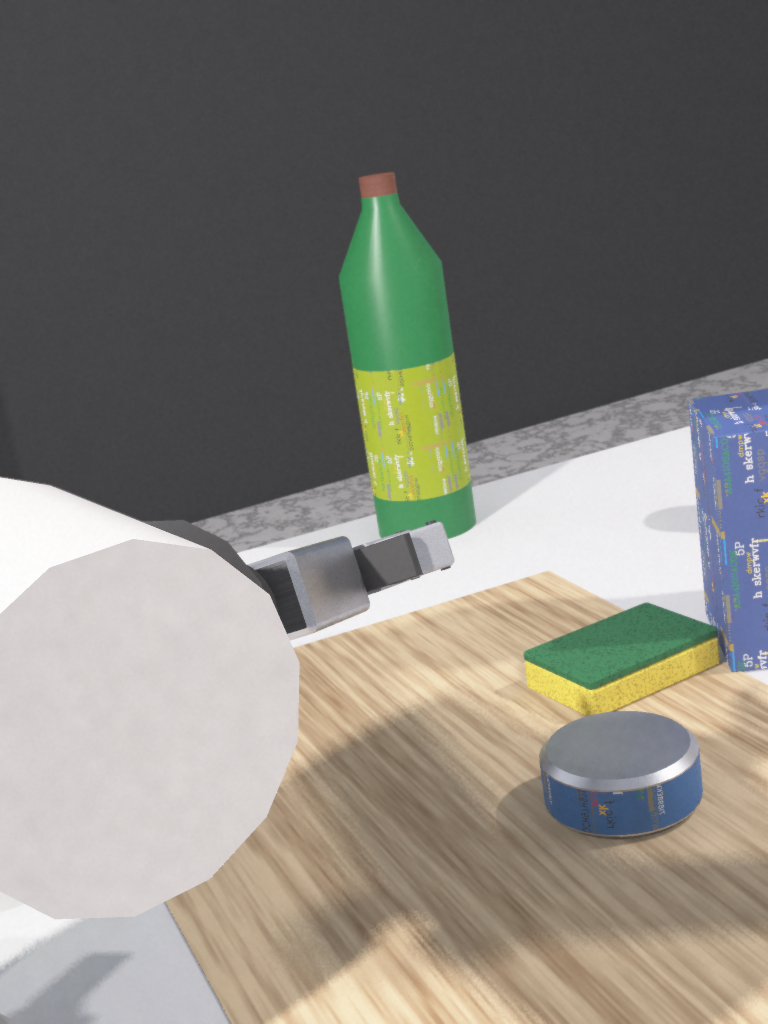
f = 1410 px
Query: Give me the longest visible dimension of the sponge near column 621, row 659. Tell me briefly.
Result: My estimate is 11.7 cm.
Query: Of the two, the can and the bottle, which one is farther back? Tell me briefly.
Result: That would be the bottle.
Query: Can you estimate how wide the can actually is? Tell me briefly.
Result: About 8.3 cm.
